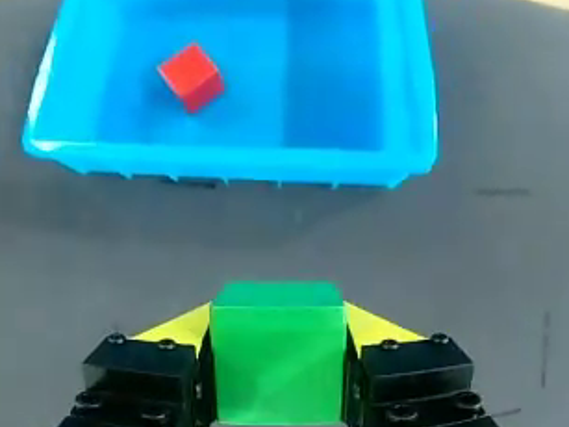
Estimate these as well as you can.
Prompt: How wide is the small red cube at (188,73) from the gripper's point of view?
Response: The estimated width of the small red cube at (188,73) is 1.2 inches.

Prompt: Which one is closer up, the blue plastic box or the small green cube at (278,357)?
Response: Comparing the blue plastic box with the small green cube at (278,357), the nearer to the camera is the small green cube.

Prompt: How far is the blue plastic box at (230,153) from the small red cube at (188,73)?
Response: Measured point to point, the blue plastic box and the small red cube at (188,73) are 3.3 inches apart.

